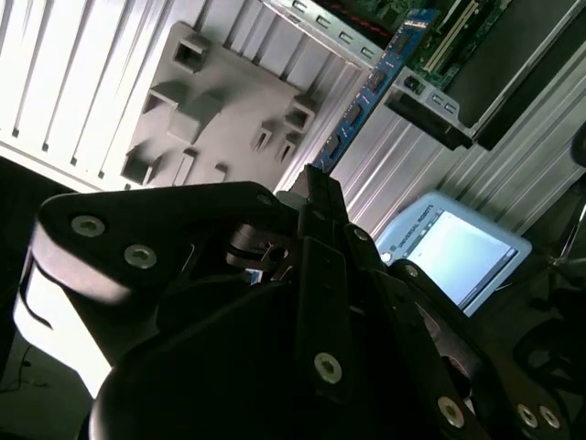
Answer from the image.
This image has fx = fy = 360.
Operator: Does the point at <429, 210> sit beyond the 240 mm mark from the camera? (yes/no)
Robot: yes
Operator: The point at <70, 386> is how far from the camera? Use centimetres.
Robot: 174.7 cm.
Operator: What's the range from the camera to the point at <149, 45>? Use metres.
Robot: It's 0.447 m away.
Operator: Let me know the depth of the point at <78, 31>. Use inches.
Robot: About 17.3 in.
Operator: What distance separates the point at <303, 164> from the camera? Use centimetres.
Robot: Roughly 52.0 cm.
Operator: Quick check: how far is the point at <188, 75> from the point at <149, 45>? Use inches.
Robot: approx 2.3 in
